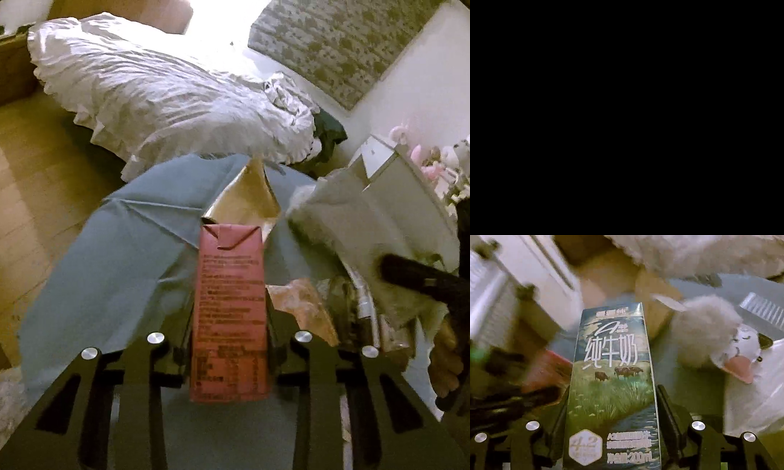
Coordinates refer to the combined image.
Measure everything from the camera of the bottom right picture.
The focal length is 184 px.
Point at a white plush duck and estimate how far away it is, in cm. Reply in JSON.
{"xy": [715, 342], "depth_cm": 13.0}
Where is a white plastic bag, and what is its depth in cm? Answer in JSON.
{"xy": [768, 386], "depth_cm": 10.6}
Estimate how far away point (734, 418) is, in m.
0.125
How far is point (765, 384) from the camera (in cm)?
10.9
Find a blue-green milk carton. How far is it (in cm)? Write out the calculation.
Pixel: (610, 386)
Endpoints: (569, 387), (655, 387)
Span in the image = 655 - 569 = 86 px
Actual span ≈ 5.2 cm
Distance = focal length * actual span / span in the image = 184 * 5.2 / 86 = 11.1 cm
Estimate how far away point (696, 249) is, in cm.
37.6
